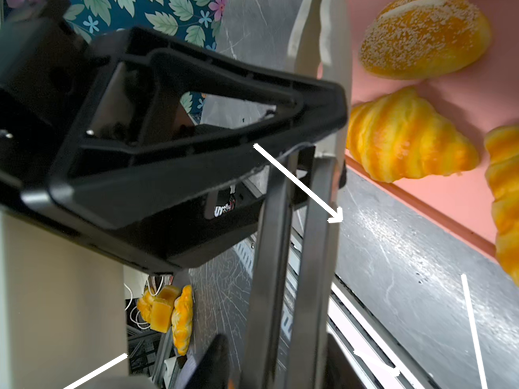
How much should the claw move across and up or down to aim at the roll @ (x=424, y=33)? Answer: 0.12 meters to the right, 0.10 meters up.
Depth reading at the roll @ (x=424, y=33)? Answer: 0.21 meters.
